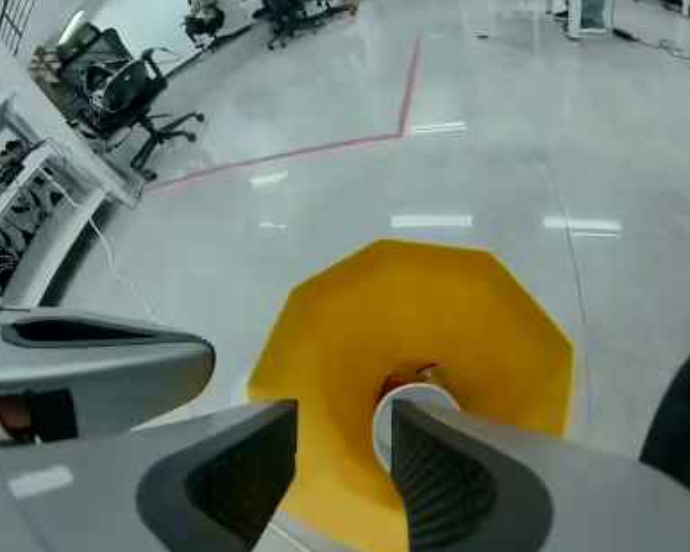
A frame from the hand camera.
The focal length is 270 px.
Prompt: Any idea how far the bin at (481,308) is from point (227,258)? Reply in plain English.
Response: That's roughly 697 mm.

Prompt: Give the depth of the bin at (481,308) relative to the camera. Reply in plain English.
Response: Around 229 mm.

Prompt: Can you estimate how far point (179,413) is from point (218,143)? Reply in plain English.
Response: I'd say 1309 mm.

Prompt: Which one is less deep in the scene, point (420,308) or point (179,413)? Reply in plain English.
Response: Point (420,308), it seems.

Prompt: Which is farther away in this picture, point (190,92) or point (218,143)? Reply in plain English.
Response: Point (190,92), by depth.

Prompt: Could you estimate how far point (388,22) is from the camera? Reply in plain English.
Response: The depth is 1745 mm.

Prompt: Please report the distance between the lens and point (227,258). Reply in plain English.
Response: The camera is 745 mm from point (227,258).

